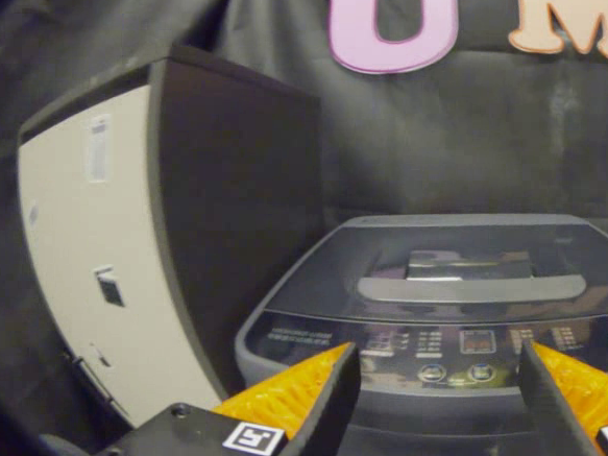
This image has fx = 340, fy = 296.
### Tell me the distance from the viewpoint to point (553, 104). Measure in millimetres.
373

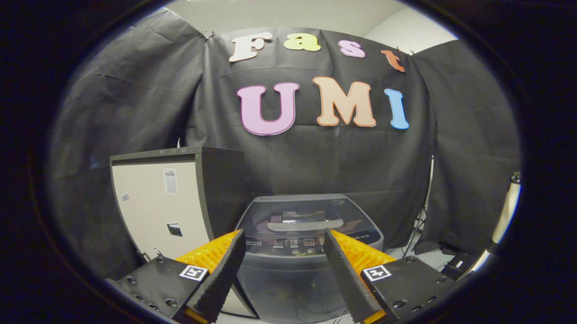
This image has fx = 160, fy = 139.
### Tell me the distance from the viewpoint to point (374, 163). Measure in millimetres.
682

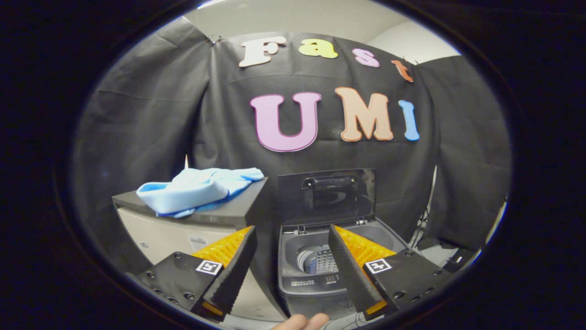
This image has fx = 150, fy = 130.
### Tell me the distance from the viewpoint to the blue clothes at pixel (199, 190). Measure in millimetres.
148

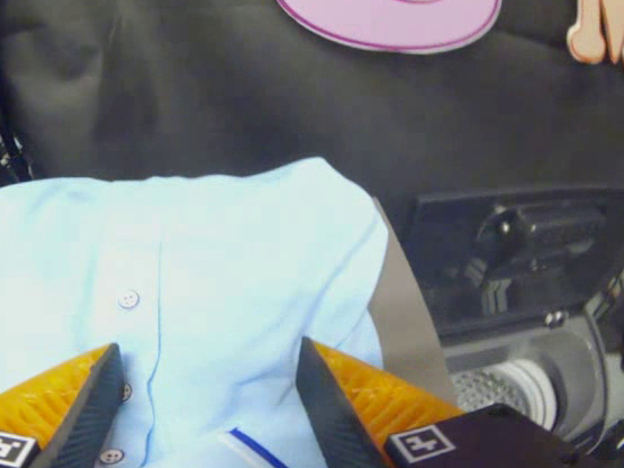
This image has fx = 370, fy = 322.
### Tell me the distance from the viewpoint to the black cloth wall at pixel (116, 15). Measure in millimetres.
289

